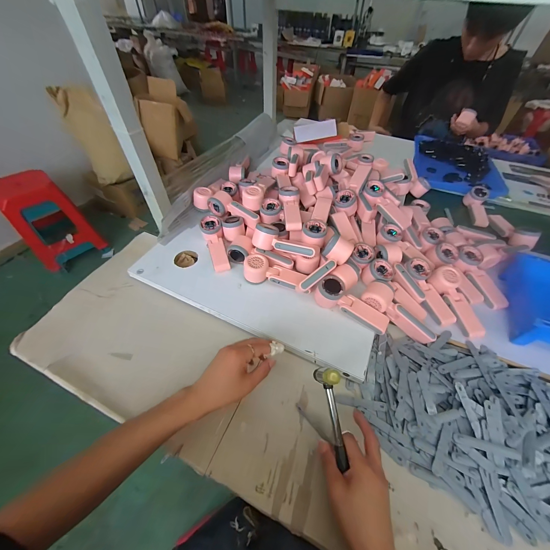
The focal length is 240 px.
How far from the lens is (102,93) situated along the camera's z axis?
0.437m

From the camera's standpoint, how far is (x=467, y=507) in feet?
1.190

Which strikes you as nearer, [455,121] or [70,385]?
[70,385]

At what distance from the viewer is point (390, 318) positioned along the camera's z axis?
0.526m

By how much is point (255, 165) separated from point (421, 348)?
0.797m

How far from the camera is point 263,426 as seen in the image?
432 mm

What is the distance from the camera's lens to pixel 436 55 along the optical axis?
105.9 cm

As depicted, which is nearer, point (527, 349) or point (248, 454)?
point (248, 454)

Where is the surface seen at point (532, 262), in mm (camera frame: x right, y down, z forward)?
(604, -30, 559)

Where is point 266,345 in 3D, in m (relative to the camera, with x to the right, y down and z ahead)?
(-0.014, 0.122, 0.411)

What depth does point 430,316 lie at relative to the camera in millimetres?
535

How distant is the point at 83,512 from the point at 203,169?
0.779m

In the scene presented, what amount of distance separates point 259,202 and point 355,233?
0.267m

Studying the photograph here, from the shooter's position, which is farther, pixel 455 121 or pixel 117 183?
pixel 117 183

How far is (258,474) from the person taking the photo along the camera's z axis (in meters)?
0.391

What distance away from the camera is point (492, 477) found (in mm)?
372

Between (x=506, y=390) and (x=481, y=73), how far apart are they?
1308 millimetres

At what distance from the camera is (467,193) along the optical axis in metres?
0.859

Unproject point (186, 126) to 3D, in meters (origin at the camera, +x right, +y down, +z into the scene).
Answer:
(-0.673, -1.130, 1.812)

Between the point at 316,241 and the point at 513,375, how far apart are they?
0.472 metres

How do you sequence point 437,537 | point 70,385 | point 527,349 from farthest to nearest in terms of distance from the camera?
1. point 527,349
2. point 70,385
3. point 437,537

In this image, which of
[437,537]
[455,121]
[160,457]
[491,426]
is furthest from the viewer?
[455,121]

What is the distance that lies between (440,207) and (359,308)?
671mm
